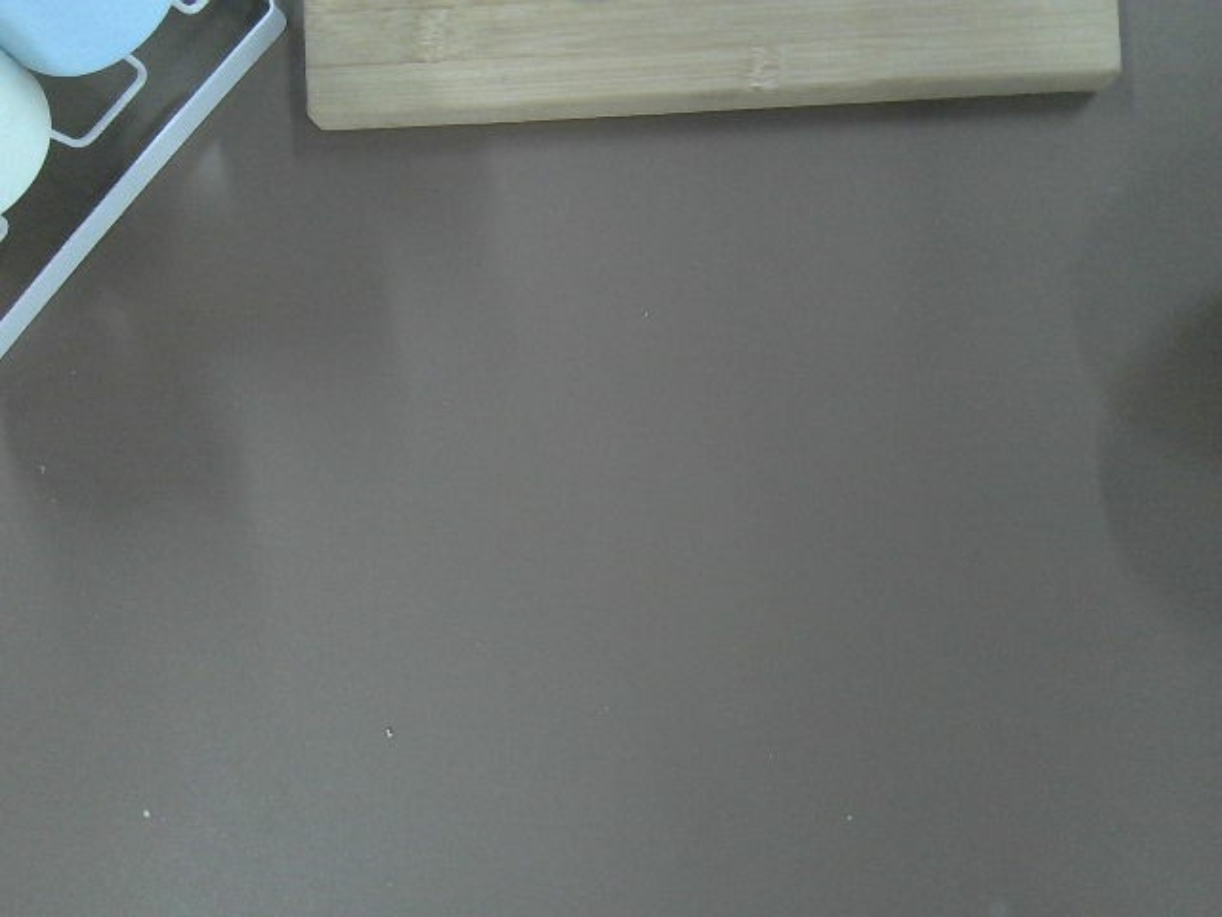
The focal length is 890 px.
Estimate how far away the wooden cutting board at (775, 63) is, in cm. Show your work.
Real span ≈ 32.6 cm
Edge pixels: (308, 63), (1119, 63)
Apparent span = 1119 - 308 = 811 px
Distance from the camera = focal length · real span / apparent span = 890 · 32.6 / 811 = 35.8 cm
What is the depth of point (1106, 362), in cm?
36.7
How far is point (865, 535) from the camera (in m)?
0.369
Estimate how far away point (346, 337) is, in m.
0.374
